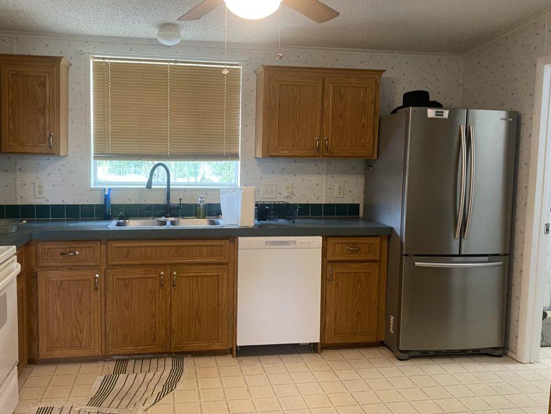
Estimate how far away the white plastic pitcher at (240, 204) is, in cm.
327.1
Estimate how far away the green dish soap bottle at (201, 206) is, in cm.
363.3
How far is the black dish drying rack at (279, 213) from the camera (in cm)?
356.4
